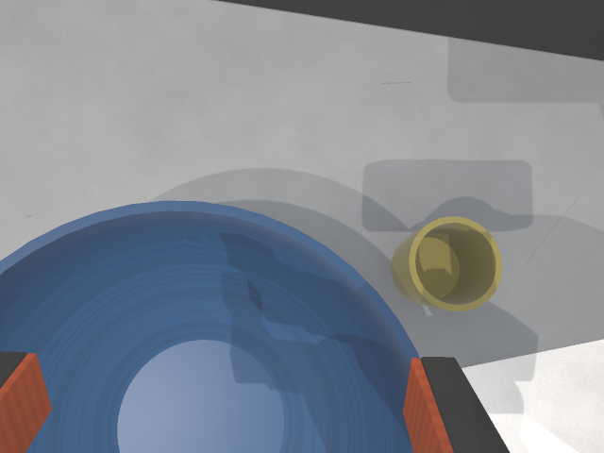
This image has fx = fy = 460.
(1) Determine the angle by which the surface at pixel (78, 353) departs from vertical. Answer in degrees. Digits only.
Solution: 54
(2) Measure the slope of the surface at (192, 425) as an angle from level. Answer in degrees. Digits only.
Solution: 0
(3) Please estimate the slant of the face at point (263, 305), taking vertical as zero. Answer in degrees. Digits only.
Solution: 54
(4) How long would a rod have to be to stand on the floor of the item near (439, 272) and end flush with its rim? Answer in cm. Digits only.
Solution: 3
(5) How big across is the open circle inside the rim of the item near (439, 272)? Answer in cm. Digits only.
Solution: 3
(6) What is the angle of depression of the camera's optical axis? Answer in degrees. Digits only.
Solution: 81
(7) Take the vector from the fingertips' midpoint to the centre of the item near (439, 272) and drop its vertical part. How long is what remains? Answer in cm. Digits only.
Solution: 8
